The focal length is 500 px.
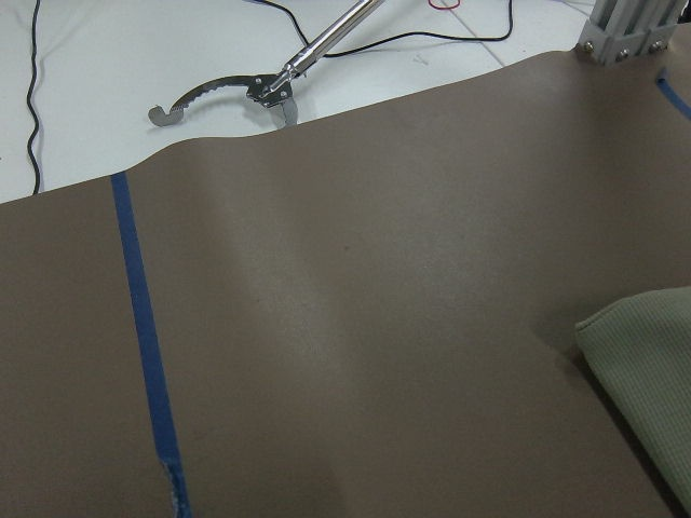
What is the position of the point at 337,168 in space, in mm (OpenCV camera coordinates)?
(-6, -63, 339)

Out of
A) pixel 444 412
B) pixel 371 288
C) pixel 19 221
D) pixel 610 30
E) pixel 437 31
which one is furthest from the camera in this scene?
pixel 437 31

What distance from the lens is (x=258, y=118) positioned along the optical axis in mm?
527

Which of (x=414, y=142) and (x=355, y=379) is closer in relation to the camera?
(x=355, y=379)

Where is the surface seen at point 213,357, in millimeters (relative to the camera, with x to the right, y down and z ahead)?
(-69, 50, 263)

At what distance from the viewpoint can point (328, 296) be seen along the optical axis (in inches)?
11.14

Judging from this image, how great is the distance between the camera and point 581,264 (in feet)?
0.96

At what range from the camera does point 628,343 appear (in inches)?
10.06

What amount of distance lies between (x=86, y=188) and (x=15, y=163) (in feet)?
0.76

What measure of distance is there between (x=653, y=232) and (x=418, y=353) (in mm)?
168

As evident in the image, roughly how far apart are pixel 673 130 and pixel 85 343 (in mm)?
406

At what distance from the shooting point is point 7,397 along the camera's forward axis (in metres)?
0.25

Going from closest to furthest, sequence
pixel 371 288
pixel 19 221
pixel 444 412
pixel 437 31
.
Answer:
1. pixel 444 412
2. pixel 371 288
3. pixel 19 221
4. pixel 437 31

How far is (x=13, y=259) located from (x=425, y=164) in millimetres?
264

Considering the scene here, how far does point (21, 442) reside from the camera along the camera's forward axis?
24.0 cm

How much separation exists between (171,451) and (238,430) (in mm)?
32

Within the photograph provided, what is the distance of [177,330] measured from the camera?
272mm

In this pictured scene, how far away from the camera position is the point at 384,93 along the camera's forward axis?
1.810 ft

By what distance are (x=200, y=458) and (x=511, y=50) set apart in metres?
0.56

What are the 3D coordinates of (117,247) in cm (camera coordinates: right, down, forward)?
(-13.9, -0.9, 30.4)

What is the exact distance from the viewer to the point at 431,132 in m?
0.36

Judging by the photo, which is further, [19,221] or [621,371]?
[19,221]

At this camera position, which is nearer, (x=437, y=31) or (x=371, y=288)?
(x=371, y=288)
